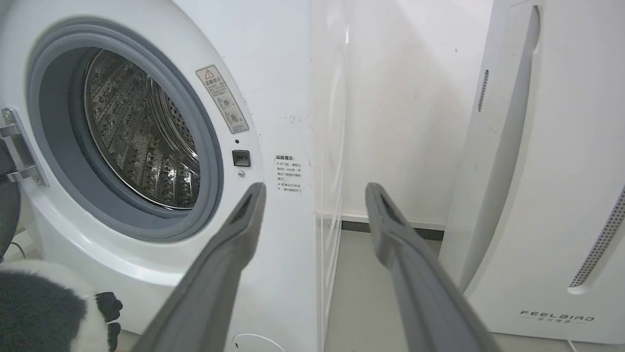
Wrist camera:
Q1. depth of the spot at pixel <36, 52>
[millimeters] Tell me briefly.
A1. Depth: 328 mm.

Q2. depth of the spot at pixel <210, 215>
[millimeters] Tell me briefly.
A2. Depth: 386 mm.

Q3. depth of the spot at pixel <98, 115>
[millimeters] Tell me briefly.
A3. Depth: 478 mm.

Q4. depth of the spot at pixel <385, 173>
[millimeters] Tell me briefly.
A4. Depth: 828 mm.

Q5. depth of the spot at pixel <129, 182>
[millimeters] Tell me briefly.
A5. Depth: 527 mm.

